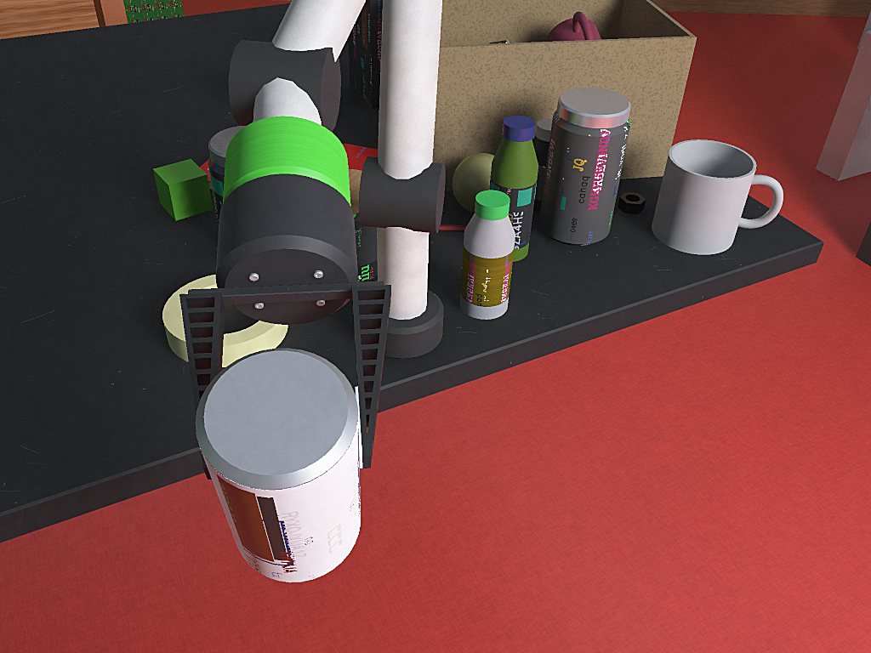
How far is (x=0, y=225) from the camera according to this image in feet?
2.804

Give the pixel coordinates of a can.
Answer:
[284,461]

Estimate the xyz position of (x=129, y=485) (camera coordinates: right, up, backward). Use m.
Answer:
(-0.232, -0.121, -0.607)

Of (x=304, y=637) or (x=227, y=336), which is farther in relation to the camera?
(x=304, y=637)

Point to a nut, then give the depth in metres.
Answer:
[631, 203], 0.905 metres

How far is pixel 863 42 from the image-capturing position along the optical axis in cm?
230.1

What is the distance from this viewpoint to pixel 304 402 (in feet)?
1.081

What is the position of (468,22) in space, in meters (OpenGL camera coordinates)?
(0.042, 0.386, -1.018)

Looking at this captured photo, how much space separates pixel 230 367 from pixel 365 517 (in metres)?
1.162

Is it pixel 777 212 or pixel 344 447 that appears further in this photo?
pixel 777 212

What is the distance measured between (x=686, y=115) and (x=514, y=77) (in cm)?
220.5

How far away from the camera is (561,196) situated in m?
0.824

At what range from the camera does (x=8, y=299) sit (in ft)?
2.480

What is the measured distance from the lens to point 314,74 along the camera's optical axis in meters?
0.508

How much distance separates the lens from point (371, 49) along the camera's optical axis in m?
1.062

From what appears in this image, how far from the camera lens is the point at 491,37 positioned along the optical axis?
103.7 centimetres

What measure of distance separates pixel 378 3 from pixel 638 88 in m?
0.357

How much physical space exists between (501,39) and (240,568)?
0.943 m
